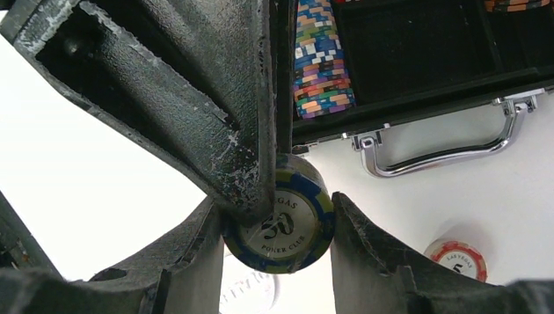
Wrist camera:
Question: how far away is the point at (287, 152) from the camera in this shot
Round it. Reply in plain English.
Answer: From the lens, the point at (287, 152) is about 14 centimeters away.

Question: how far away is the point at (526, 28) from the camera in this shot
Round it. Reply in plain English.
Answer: From the lens, the point at (526, 28) is about 25 centimeters away.

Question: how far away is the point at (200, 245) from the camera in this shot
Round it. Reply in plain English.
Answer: From the lens, the point at (200, 245) is about 9 centimeters away.

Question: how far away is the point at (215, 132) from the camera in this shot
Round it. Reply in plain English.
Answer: From the lens, the point at (215, 132) is about 11 centimeters away.

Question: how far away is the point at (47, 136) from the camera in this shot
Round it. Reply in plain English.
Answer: From the lens, the point at (47, 136) is about 30 centimeters away.

